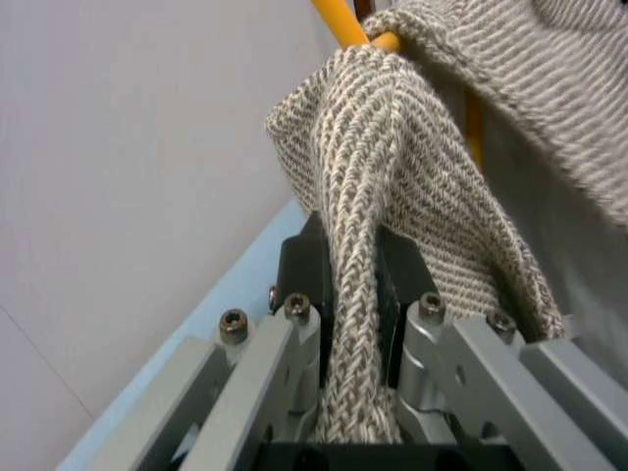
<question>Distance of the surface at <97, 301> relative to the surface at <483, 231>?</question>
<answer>477 millimeters</answer>
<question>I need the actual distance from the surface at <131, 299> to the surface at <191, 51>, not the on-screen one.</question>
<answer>308 millimeters</answer>
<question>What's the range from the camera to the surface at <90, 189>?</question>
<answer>414 millimeters</answer>
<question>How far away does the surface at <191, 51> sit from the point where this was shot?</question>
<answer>512 millimeters</answer>
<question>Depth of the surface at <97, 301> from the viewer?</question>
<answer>432 millimeters</answer>
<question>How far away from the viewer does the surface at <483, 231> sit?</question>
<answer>140 millimeters</answer>
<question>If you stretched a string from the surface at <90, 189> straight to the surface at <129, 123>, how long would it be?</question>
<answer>87 millimeters</answer>
